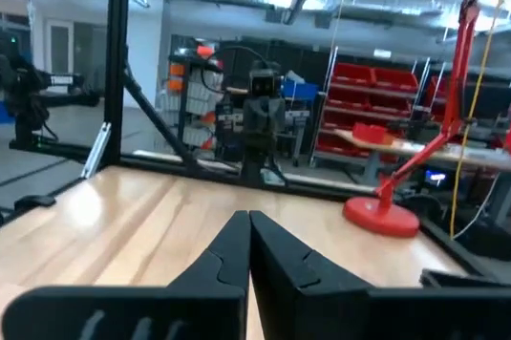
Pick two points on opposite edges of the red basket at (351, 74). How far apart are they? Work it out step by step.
Physical span ≈ 54.6 cm
Opposite edges: (333, 72), (374, 77)
Span in pixels = sqrt((374 - 333)^2 + (77 - 72)^2) = 41 px
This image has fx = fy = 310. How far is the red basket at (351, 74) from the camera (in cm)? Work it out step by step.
Depth = focal length * physical span / span in pixels = 310 * 54.6 / 41 = 412.8 cm
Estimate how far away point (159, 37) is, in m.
4.876
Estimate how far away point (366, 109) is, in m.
4.275
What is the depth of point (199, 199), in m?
0.655
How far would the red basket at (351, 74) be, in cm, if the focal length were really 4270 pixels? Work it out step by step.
Depth = focal length * physical span / span in pixels = 4270 * 54.6 / 41 = 5686.4 cm
